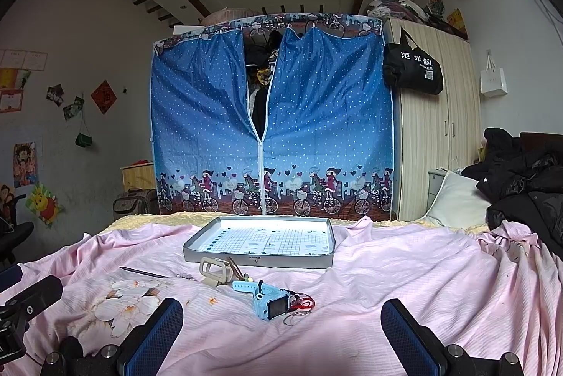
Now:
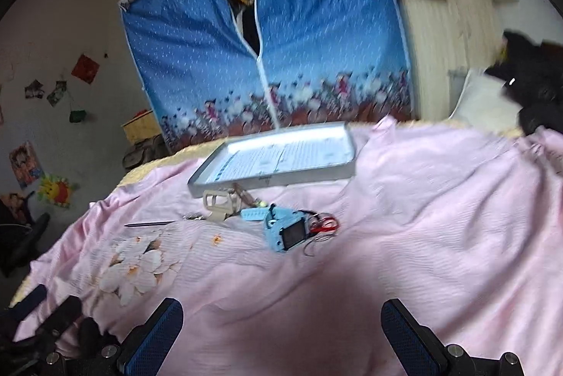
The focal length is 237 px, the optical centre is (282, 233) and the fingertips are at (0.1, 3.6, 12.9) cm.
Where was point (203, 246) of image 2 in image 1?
[201, 303]
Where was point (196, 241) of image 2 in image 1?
[194, 298]
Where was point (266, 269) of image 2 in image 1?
[253, 331]
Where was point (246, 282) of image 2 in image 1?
[235, 338]
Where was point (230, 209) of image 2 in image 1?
[223, 278]
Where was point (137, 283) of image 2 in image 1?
[132, 321]
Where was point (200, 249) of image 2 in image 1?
[197, 305]
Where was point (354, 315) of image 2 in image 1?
[323, 371]
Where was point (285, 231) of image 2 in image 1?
[271, 303]
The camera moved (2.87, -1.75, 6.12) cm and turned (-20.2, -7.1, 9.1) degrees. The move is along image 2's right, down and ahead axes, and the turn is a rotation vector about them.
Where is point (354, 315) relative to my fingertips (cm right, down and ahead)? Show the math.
Match in image 1: (323, 371)
Lens distortion: too large to triangulate
Depth ≈ 19.4 cm
Right of the camera ≈ 6.4 cm
Down from the camera ≈ 7.3 cm
From the fingertips = (right, down, depth) - fingertips = (6.4, 7.3, 19.4) - (0.1, 3.6, 12.9) = (6.3, 3.7, 6.5) cm
If I closed now, would that point be between the fingertips? no
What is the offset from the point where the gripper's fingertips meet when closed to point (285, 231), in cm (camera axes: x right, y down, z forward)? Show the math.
Match in image 1: (271, 303)
Lens distortion: small
Without the rotation = (271, 303) rotated by (20.2, 7.1, -9.1) degrees = (305, 216)
Shift in x = 305 - 285 = 20 px
Pixels from centre = 305 - 282 = 23 px
Depth = (focal length * move right - pixels from centre * move ahead) / shift = (237 * 2.87 - 23 * 6.12) / 20 = (680.19 - 140.76) / 20 = 539.43 / 20 = 27.0 cm
Right of the camera = (x - centre x) * depth / focal length = (285 - 282) * 27.0 / 237 = 0.3 cm
Down from the camera = (y - centre y) * depth / focal length = (231 - 233) * 27.0 / 237 = -0.2 cm
From the fingertips = (right, down, depth) - fingertips = (0.3, -0.2, 27.0) - (0.1, 3.6, 12.9) = (0.2, -3.8, 14.1) cm
If I closed now, would that point be between the fingertips? no
